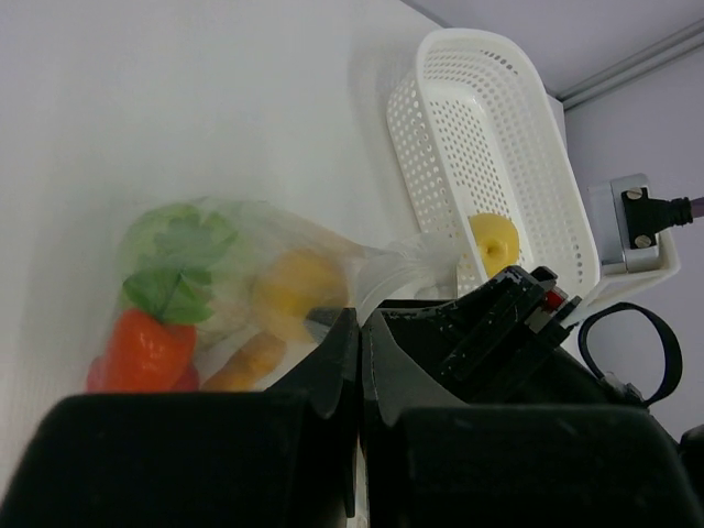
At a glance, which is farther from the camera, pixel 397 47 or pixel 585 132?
pixel 585 132

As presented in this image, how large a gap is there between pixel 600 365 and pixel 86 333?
69.7 centimetres

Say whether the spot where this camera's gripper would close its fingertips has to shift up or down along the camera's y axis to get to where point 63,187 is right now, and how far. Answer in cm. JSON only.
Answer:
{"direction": "up", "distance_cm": 7.5}

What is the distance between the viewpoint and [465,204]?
0.549 metres

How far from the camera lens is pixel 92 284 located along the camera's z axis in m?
0.307

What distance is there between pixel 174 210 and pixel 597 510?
13.94 inches

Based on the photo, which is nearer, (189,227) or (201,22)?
(189,227)

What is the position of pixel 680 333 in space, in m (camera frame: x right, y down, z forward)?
(0.455, 0.097, 0.599)

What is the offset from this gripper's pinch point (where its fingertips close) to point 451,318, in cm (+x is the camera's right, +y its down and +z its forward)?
(3.9, 0.4, 3.6)

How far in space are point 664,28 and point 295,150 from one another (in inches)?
23.80

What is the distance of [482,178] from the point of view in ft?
1.899

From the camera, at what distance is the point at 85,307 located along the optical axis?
30.1cm

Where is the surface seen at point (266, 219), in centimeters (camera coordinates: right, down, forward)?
(-8.1, -4.0, 38.3)

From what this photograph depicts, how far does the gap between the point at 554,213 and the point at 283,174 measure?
0.376m

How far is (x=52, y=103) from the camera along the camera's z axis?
1.021 feet

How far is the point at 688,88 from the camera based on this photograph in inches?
25.13

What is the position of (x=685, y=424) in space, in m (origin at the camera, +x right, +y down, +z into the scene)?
(0.448, 0.217, 0.579)

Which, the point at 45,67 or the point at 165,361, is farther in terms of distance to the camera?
the point at 45,67

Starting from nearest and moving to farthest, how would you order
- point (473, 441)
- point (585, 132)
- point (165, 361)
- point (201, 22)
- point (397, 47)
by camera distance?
1. point (473, 441)
2. point (165, 361)
3. point (201, 22)
4. point (397, 47)
5. point (585, 132)

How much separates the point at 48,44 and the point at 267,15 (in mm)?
201

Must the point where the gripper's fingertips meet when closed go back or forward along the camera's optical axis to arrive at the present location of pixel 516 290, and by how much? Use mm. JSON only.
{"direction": "forward", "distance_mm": 24}

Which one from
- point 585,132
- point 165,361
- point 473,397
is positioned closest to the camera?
point 473,397

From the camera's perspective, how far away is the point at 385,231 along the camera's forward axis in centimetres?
46.9

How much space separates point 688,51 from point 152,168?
2.515 ft

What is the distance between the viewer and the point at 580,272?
562 mm

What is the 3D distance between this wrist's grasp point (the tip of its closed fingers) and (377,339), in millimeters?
36

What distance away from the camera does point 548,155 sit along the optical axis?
56.4 centimetres
